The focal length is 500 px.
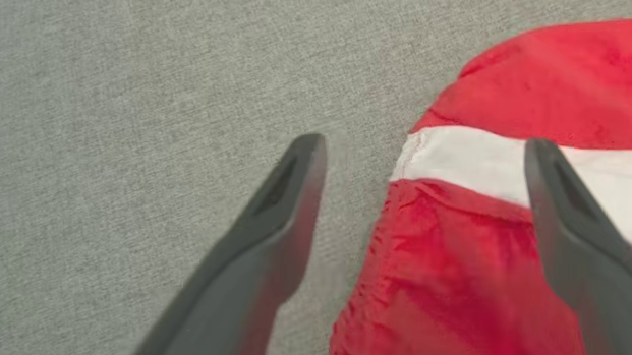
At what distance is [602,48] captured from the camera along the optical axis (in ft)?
0.56

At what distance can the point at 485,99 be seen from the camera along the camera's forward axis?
0.18m

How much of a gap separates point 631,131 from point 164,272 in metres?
0.20

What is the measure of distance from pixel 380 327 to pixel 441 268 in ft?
0.10

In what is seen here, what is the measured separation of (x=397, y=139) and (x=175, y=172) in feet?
0.33

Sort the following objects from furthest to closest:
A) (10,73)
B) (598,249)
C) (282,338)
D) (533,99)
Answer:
(10,73)
(282,338)
(533,99)
(598,249)

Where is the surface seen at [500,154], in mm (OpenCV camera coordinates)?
(64, -8, 165)

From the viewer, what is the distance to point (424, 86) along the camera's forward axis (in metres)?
0.22

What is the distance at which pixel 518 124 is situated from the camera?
6.75 inches

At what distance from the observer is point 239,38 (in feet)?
0.81

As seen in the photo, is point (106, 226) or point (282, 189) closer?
point (282, 189)

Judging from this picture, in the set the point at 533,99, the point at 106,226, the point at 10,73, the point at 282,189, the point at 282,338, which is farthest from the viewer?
the point at 10,73

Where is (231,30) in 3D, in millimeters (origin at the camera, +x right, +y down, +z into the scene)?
(-41, -73, 249)

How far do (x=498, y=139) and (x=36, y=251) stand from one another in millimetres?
205

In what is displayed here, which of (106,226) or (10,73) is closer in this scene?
(106,226)

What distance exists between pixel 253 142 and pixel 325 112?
0.04m

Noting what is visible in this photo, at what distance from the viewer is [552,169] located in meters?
0.09

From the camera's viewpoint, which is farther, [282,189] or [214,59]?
[214,59]

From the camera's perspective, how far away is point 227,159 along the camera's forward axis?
23.3 cm

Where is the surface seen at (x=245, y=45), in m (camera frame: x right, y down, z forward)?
(-0.033, -0.064, 0.244)

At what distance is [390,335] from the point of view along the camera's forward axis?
174mm

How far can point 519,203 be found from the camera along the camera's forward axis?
15.8cm

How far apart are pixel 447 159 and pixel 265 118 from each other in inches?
3.72
